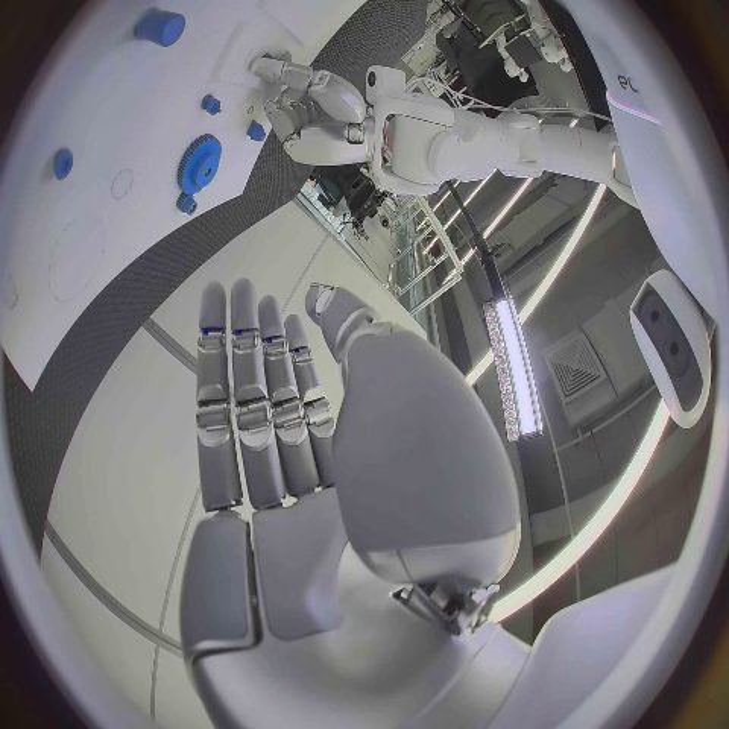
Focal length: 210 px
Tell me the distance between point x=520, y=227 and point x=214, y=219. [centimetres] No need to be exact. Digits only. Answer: 404
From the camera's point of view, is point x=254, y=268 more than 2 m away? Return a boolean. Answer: false
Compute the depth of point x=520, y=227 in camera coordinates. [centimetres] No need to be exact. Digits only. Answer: 250
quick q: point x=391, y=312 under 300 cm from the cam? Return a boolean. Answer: true
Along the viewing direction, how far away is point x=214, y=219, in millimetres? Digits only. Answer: 273
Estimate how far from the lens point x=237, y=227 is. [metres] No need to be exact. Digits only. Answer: 0.39
